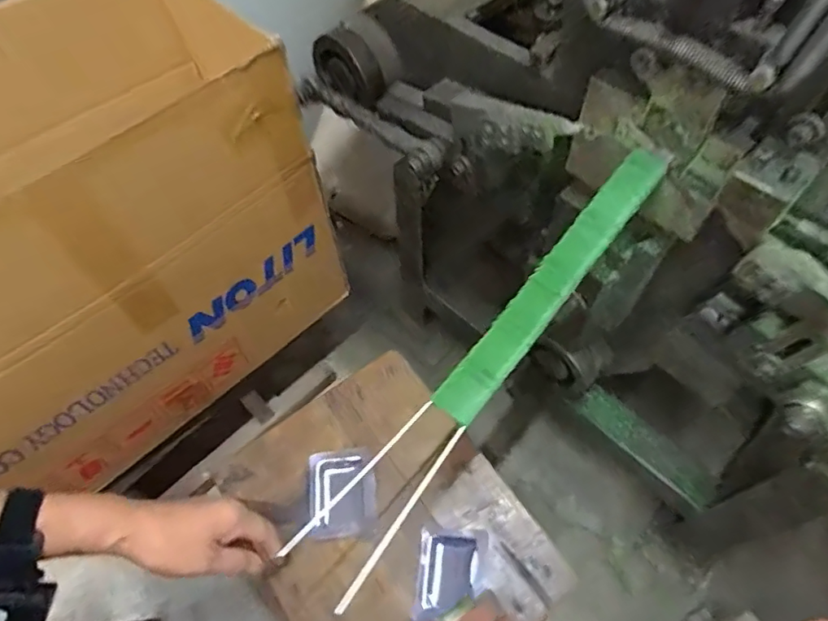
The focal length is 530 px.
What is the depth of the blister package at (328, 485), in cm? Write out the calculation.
Opposite edges: (343, 450), (343, 538)
True size ~ 8.9 cm
Size in pixels = 538 - 450 = 88 px
Distance from the camera = focal length * true size / size in pixels = 530 * 8.9 / 88 = 53.6 cm
